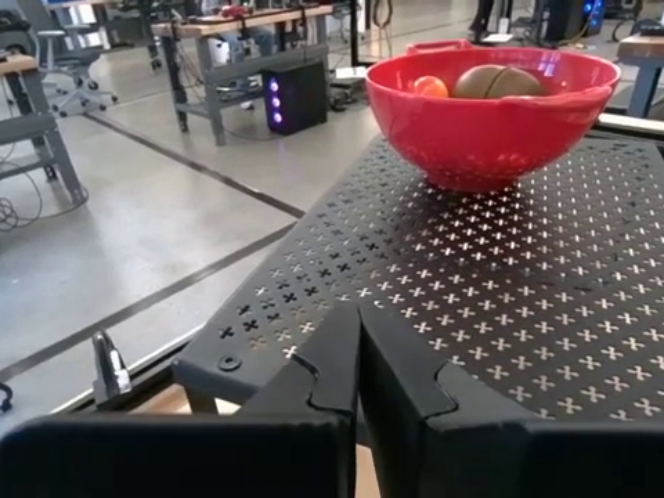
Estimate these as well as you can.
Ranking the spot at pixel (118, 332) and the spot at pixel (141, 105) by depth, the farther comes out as the spot at pixel (141, 105).
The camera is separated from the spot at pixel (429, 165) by one foot.
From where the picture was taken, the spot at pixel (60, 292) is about six feet away.
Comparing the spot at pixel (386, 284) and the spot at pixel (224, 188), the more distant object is the spot at pixel (224, 188).
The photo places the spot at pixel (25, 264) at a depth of seven feet.
